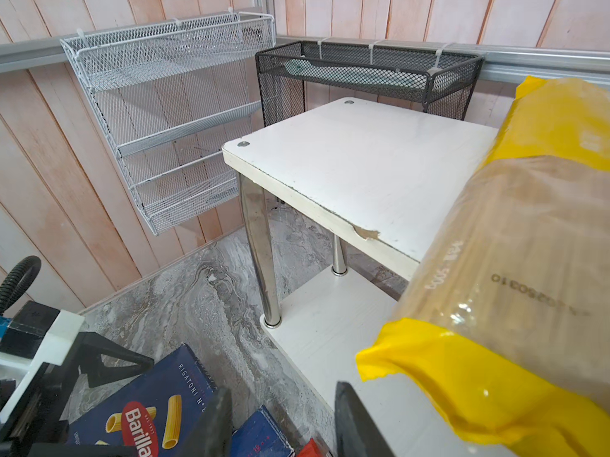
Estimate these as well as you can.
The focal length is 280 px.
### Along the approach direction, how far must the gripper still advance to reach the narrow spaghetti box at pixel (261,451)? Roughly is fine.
The narrow spaghetti box at pixel (261,451) is 0.14 m ahead.

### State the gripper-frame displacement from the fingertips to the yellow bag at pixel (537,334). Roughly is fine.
Move 0.08 m right, 0.03 m up and 0.00 m back.

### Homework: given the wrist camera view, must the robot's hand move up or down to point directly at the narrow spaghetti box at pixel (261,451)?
The answer is down.

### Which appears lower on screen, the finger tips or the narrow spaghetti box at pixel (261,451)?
The narrow spaghetti box at pixel (261,451) is lower in the image.

